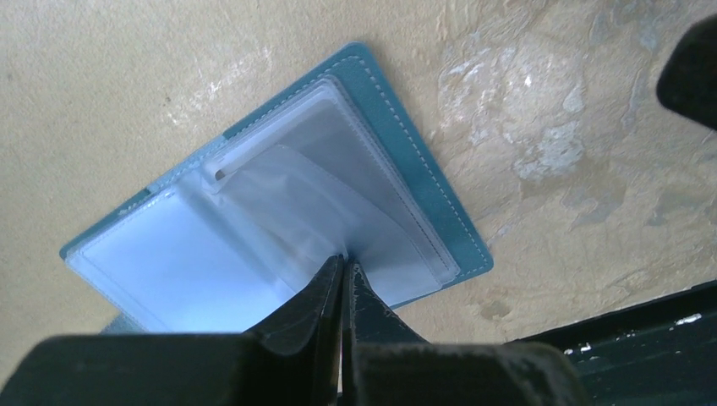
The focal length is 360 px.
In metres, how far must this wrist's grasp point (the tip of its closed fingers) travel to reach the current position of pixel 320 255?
0.012

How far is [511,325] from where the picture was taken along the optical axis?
0.171 metres

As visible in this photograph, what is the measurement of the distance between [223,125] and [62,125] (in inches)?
2.47

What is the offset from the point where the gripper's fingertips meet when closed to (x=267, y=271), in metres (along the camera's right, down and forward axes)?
(-0.034, 0.004, 0.011)

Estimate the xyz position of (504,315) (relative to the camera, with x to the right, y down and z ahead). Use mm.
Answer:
(65, 51, 169)

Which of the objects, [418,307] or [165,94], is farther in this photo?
[418,307]

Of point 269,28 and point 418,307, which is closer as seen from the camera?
point 269,28

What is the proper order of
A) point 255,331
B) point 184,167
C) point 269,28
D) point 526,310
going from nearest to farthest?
point 255,331 → point 269,28 → point 184,167 → point 526,310

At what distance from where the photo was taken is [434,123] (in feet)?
0.415

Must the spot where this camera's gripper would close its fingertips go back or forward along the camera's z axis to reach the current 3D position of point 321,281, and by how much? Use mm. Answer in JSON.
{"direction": "back", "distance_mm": 35}

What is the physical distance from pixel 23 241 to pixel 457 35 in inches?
8.09

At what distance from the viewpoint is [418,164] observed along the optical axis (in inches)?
5.21

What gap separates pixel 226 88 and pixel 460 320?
141 mm

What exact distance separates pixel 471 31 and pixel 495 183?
5.4 centimetres

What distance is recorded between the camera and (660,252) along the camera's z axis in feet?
0.480

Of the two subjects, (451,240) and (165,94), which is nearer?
(165,94)

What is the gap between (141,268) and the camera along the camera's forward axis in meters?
0.164

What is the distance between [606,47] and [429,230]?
0.084 m

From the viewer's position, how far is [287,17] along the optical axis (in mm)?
113

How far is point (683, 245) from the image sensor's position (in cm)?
14.4

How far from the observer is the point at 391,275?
157mm

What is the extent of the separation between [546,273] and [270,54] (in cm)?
13.9

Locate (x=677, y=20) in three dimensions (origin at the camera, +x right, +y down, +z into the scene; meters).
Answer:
(0.093, -0.055, 0.106)

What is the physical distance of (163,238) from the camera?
0.154 m

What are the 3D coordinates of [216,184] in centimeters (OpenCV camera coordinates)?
(-5.7, -0.8, 14.0)

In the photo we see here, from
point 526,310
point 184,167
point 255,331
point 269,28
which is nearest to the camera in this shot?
point 255,331

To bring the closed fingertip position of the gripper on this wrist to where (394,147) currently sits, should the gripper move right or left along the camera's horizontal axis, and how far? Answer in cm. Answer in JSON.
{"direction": "right", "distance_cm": 1.9}
